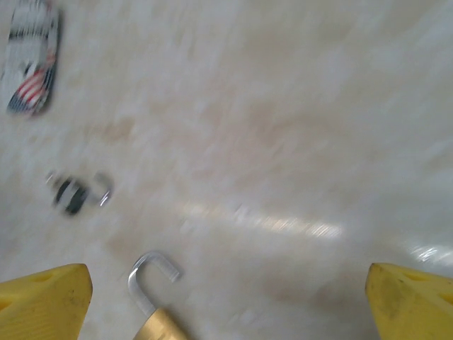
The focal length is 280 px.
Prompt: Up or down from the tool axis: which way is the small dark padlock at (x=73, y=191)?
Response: Down.

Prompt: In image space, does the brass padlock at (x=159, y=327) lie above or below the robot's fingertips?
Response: Below.

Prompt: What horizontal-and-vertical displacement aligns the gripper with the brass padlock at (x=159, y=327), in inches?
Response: 2.0 in left, 4.8 in down.

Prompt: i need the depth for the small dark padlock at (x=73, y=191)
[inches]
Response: 11.1 in.

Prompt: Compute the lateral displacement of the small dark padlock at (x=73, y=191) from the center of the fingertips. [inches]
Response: 6.1 in left.

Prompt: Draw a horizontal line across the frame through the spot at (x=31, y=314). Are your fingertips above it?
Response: Yes.

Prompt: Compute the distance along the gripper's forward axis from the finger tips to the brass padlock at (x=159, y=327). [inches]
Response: 2.7 in.

